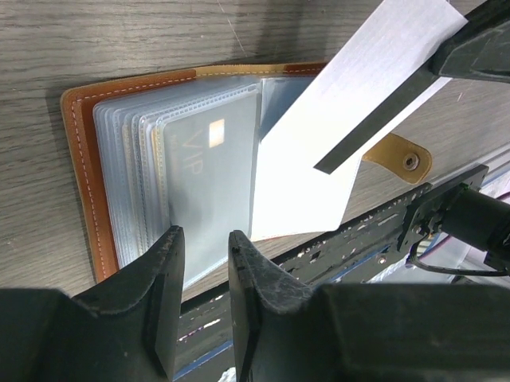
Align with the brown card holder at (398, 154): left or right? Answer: Right
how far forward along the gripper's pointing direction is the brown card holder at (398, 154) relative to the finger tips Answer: Roughly 5.8 centimetres
